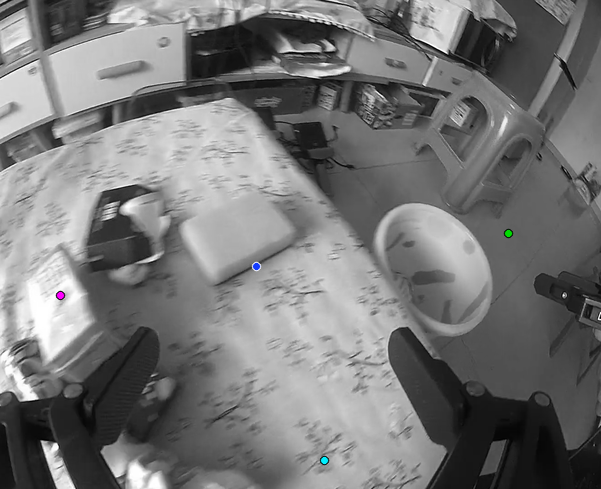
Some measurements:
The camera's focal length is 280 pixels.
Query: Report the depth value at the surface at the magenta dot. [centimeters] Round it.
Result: 15
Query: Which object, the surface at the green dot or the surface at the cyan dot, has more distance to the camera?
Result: surface at the green dot
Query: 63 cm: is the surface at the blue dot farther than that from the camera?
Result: No.
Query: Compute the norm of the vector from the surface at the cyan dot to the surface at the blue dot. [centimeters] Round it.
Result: 18
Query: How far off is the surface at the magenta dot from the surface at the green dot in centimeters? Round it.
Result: 133
